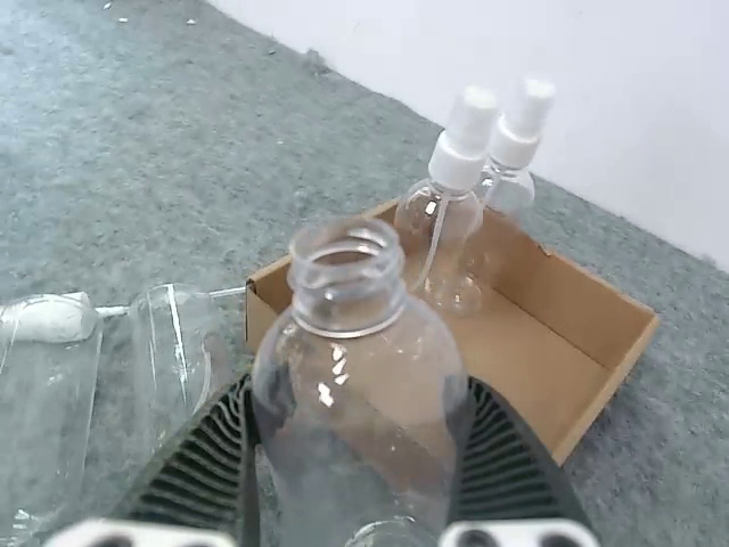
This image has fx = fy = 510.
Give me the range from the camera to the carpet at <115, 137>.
38.0 centimeters
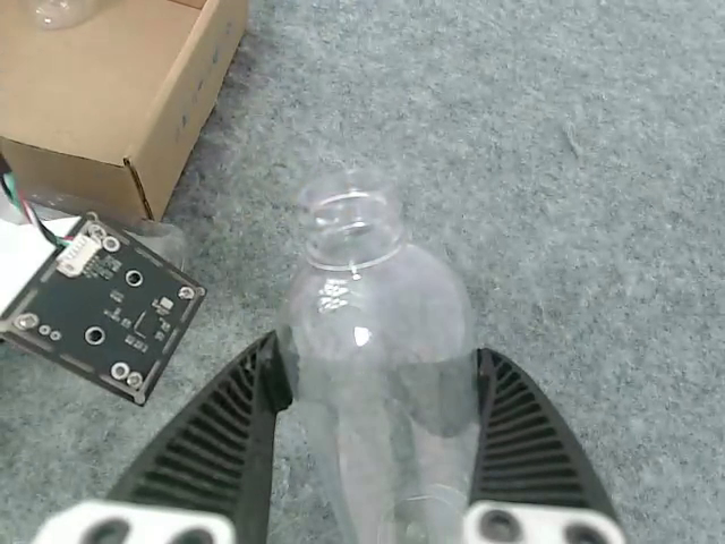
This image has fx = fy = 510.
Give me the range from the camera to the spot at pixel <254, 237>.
26.2 centimeters
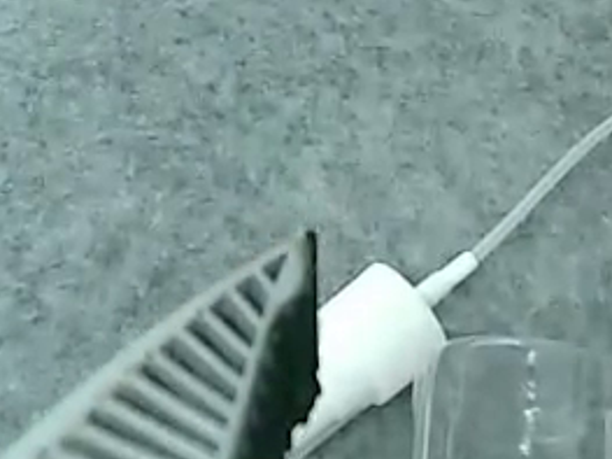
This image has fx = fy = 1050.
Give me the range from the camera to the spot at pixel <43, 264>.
21.5 centimeters
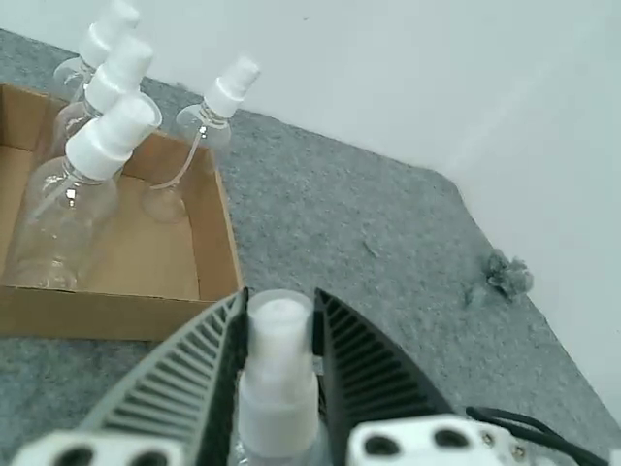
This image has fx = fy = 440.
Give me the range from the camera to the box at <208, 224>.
34.5 centimeters
